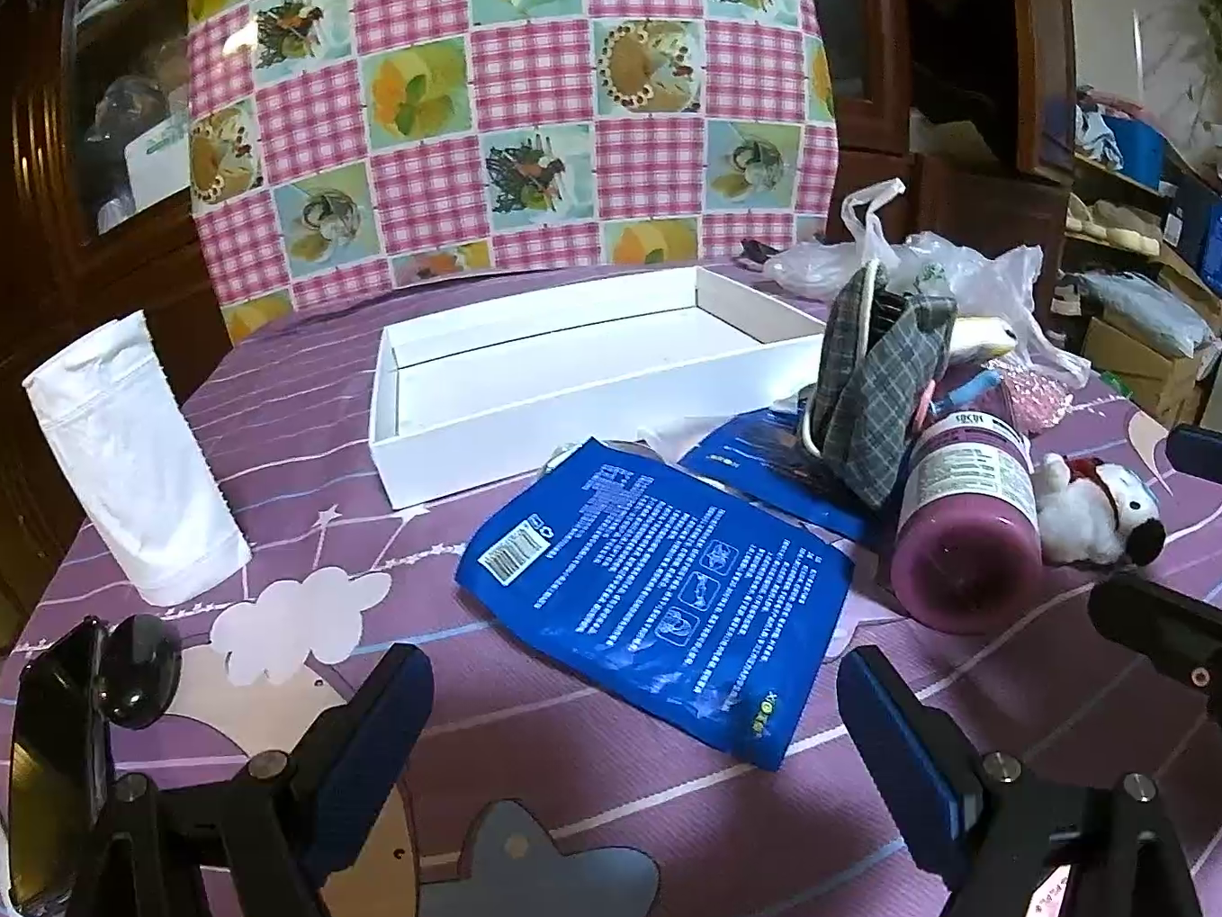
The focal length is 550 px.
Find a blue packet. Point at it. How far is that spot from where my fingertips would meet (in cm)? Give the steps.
Where the fingertips would meet: at (630, 641), depth ≈ 13.1 cm
Blue packet: at (676, 594), depth ≈ 18.7 cm
Ahead = object depth − fingertip depth = 18.7 − 13.1 = 5.6 cm
Right of the fingertips ≈ 1.5 cm
Down from the fingertips ≈ -0.2 cm
Total distance = √(ahead² + right² + down²) = √(5.6² + 1.5² + (-0.2)²) = 5.8 cm
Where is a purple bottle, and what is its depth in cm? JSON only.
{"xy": [966, 566], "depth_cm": 16.1}
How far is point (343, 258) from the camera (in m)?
0.531
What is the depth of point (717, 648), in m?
0.173
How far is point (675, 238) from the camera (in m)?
0.613
